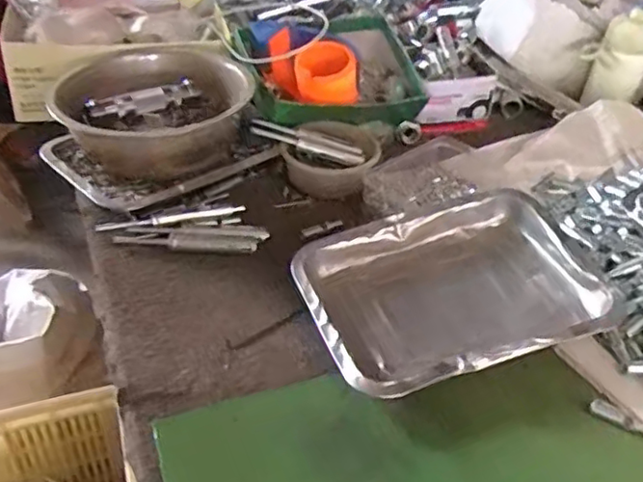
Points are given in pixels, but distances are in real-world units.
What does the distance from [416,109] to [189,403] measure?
498 millimetres

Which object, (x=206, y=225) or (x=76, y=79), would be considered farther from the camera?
(x=76, y=79)

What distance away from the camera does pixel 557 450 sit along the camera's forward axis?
47.0 cm

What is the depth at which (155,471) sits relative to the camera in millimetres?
433

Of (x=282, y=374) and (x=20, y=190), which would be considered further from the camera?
(x=20, y=190)

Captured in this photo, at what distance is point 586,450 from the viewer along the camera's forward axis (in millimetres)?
470

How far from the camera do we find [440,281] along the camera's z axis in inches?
23.67

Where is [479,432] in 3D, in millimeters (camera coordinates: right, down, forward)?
(121, 147, 483)

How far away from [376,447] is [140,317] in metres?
0.237

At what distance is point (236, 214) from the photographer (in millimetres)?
672

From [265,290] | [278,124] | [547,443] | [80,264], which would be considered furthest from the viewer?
[80,264]

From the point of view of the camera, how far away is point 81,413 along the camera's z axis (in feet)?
2.764

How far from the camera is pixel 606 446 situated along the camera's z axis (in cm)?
47.3

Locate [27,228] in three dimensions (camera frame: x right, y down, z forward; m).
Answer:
(-0.735, -0.030, 1.524)

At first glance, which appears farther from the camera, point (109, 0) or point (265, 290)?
point (109, 0)

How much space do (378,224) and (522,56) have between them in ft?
1.497

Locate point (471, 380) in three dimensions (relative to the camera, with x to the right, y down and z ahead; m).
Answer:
(0.123, 0.115, 0.517)

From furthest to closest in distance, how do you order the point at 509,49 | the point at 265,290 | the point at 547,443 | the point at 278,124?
the point at 509,49 → the point at 278,124 → the point at 265,290 → the point at 547,443

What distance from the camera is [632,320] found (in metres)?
0.562

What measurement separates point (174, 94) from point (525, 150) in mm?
438

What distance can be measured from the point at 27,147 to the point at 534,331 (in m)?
1.277

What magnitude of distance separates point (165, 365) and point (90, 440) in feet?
1.524

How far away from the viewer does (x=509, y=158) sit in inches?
31.08
